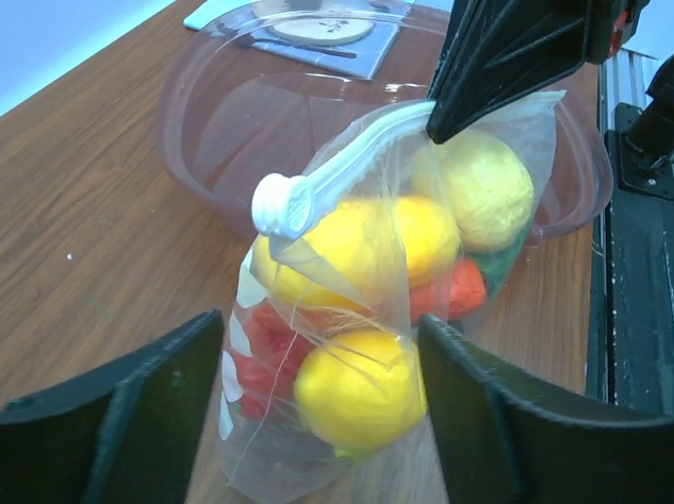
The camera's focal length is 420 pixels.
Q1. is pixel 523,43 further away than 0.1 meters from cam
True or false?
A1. true

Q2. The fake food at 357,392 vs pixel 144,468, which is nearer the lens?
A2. pixel 144,468

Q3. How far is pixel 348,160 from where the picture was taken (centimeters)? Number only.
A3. 15.4

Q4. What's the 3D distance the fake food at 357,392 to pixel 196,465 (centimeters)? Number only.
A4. 19.0

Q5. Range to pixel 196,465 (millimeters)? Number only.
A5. 308

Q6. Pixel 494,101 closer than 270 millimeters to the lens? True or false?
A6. true

